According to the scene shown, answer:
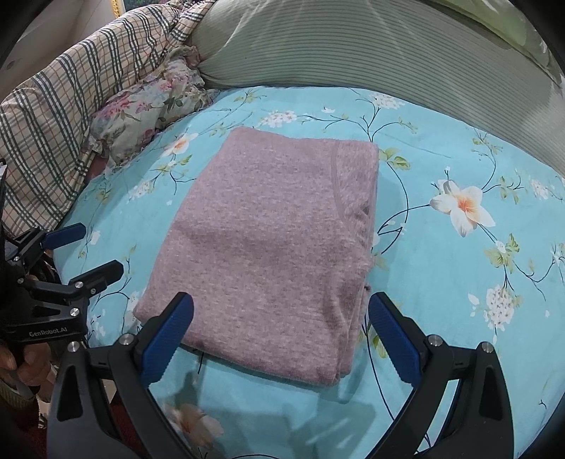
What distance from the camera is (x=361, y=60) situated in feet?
1.122

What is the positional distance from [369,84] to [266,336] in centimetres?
52.0

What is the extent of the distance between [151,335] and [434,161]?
0.403 m

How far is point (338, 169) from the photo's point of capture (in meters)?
0.226

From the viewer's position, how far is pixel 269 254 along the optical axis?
0.627ft

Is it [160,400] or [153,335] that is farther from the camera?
[160,400]

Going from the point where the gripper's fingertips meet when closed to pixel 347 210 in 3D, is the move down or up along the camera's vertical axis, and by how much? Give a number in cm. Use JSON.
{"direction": "up", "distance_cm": 5.7}

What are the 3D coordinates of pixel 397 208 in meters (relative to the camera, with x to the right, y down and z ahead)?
(0.151, -0.031, 0.248)

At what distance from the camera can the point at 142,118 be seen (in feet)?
1.447

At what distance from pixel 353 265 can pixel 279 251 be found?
0.067m

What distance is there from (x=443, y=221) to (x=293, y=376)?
9.78 inches

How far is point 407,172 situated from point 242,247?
263mm

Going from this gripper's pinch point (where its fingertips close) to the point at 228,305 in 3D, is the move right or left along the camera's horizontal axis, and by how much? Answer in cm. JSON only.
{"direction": "left", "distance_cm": 4.5}

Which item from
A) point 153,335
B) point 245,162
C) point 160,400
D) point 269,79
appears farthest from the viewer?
point 269,79

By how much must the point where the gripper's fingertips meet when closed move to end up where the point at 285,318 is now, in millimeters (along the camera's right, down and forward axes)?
(4, 32, 35)

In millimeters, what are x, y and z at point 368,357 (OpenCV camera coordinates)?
(77, 107, 153)

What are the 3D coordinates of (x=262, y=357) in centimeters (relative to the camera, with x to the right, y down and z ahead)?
(-1.3, 9.3, 14.4)

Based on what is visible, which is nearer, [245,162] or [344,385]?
[344,385]

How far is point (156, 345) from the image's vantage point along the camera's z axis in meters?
0.069

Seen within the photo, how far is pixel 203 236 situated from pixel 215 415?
17.5 centimetres

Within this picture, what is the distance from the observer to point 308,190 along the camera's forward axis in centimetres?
21.7

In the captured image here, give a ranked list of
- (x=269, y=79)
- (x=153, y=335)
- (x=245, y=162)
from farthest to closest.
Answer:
(x=269, y=79)
(x=245, y=162)
(x=153, y=335)

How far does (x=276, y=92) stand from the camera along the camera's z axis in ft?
1.512

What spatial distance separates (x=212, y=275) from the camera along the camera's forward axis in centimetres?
19.3

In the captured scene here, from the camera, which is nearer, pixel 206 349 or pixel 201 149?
pixel 206 349

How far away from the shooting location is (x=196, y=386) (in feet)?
0.497

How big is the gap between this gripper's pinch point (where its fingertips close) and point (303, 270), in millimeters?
55
